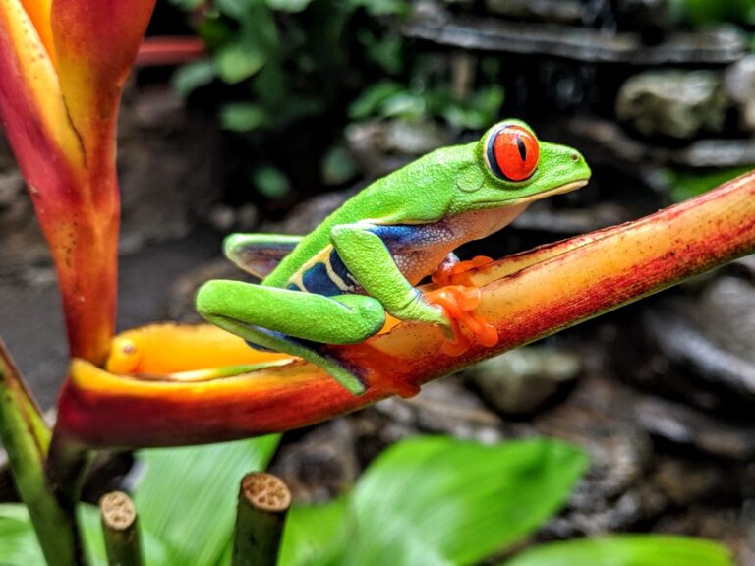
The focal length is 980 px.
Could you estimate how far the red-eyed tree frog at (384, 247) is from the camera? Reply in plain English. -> The camera sees the red-eyed tree frog at (384, 247) at a depth of 157 millimeters.
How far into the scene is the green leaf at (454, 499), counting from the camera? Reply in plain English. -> From where the picture was taken, the green leaf at (454, 499) is about 260 millimeters away.
